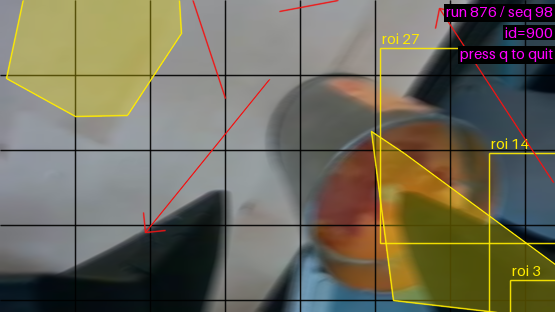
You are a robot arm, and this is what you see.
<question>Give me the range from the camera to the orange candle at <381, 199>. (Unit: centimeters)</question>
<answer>13.3</answer>
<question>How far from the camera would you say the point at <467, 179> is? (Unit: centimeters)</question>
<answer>12.5</answer>
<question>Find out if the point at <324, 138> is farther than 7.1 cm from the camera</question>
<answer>yes</answer>
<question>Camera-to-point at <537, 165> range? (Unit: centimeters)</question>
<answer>47.4</answer>
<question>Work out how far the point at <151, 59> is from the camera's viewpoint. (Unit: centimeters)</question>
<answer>16.5</answer>
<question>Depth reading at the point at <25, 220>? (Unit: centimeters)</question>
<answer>18.6</answer>
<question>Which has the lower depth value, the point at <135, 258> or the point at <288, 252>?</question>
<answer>point at <135, 258></answer>
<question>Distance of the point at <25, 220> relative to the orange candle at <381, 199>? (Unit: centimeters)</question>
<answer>19.2</answer>
